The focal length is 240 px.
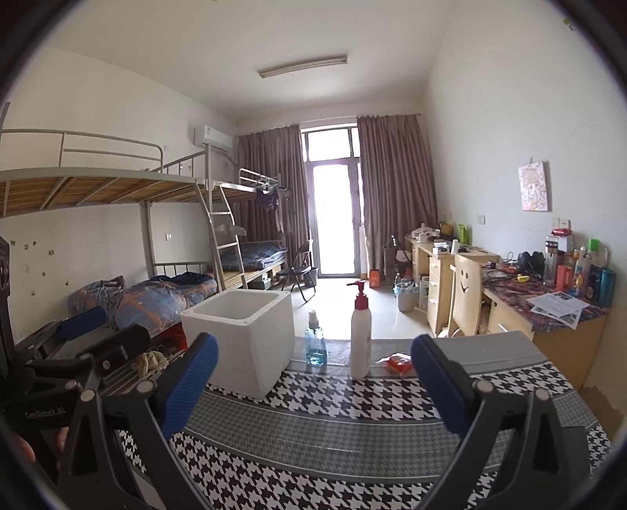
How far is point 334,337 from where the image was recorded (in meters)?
2.101

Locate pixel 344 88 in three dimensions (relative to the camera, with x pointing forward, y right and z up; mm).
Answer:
(2903, 469, 2726)

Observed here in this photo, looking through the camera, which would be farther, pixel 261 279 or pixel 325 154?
pixel 325 154

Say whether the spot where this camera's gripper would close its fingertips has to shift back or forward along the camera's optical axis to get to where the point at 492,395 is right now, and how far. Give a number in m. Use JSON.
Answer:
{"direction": "back", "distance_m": 0.071}

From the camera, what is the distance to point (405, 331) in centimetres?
207.2

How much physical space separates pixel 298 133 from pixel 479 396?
423.9 cm

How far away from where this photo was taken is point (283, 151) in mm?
3721

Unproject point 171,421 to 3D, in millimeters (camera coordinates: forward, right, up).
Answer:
(62, -51, -55)

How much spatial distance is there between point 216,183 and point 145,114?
1506 millimetres

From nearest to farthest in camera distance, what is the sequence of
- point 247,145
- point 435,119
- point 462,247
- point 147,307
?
1. point 147,307
2. point 462,247
3. point 435,119
4. point 247,145

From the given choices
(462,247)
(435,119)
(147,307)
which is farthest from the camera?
(435,119)

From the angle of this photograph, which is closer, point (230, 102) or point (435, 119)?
point (435, 119)

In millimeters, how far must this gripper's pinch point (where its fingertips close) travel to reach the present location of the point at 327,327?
2244

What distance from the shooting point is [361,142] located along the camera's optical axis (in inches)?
134.84

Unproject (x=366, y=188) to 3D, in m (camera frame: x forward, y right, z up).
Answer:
(3.562, 0.830, 1.226)

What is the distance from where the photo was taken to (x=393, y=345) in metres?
0.542

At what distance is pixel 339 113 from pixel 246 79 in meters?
1.663

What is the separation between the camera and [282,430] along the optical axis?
1.018ft

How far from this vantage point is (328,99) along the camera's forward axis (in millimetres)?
3228

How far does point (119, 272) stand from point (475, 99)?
12.322 ft

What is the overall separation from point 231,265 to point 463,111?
3287 millimetres

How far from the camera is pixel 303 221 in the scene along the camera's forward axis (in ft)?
12.586

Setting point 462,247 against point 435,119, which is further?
point 435,119

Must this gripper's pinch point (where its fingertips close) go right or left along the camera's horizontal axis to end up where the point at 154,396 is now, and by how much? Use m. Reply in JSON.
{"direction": "left", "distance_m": 0.058}

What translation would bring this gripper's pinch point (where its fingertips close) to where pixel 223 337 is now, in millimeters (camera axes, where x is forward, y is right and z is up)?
(242, -151, -81)

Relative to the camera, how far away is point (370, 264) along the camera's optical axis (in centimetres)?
372.6

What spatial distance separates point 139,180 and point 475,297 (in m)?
2.142
